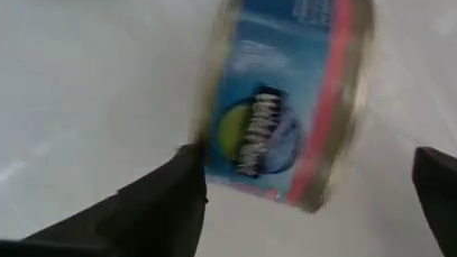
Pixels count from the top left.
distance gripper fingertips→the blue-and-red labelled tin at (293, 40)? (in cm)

3.7 cm.

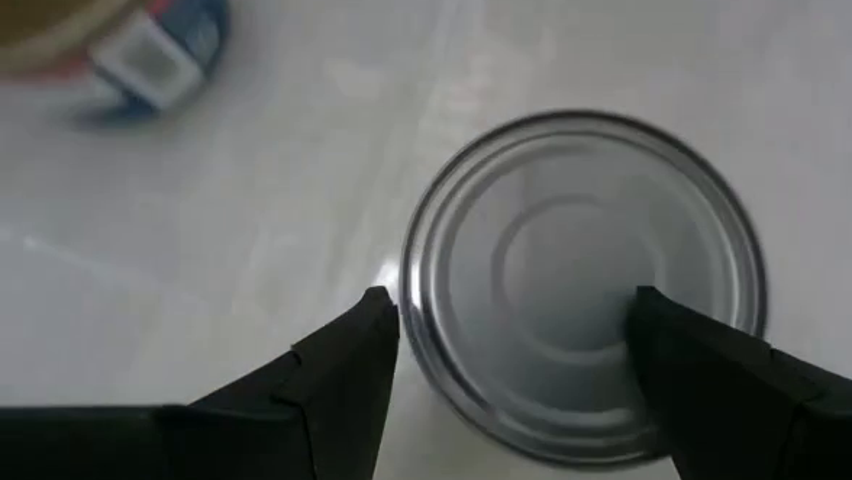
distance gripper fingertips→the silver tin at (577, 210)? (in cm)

3.0 cm.

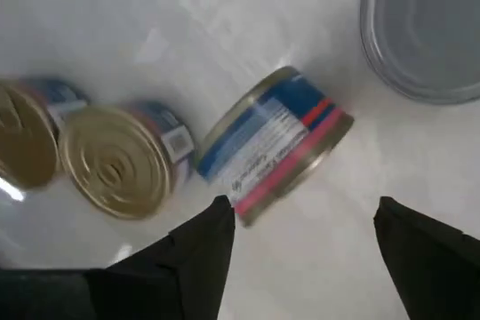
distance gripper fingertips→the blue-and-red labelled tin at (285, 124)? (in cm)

4.0 cm.

